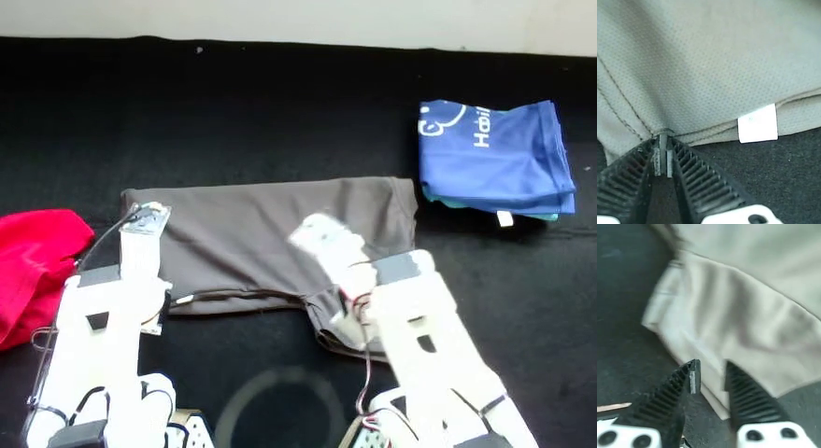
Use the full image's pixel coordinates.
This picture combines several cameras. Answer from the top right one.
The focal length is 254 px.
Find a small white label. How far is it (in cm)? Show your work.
Position in the image: (757, 123)
Opposite edges: (737, 125), (777, 121)
Apparent size = √((777 − 737)² + (125 − 121)²) = 40 px
Physical size ≈ 2.5 cm
Depth = focal length × physical size ÷ apparent size = 254 × 2.5 ÷ 40 = 15.9 cm
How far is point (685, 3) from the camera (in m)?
0.137
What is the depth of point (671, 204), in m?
0.158
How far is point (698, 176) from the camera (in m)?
0.113
